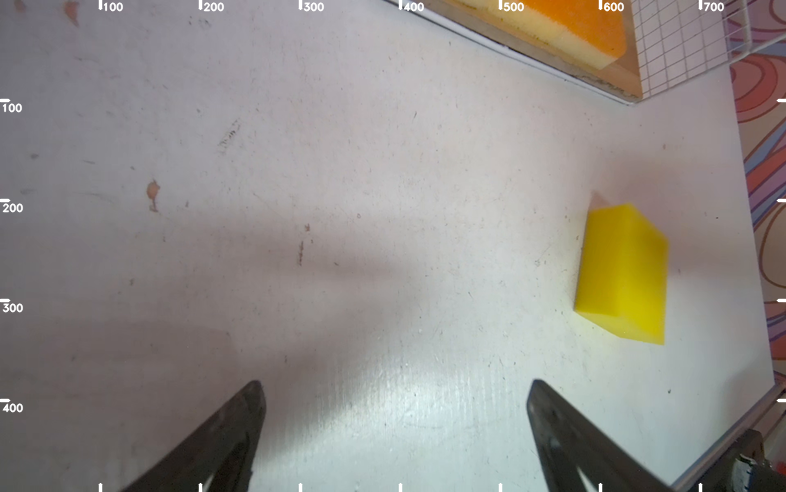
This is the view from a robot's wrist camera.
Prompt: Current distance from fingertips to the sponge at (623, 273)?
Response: around 19.8 centimeters

